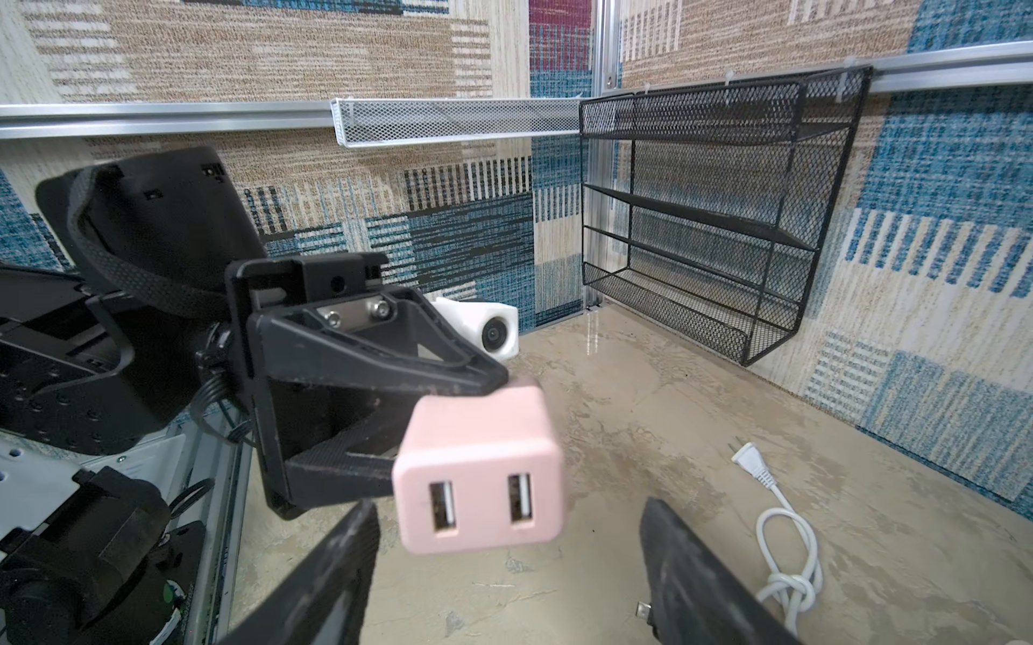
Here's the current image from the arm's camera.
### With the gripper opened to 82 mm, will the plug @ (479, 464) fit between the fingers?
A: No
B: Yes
B

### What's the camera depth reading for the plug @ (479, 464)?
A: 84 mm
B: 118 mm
A

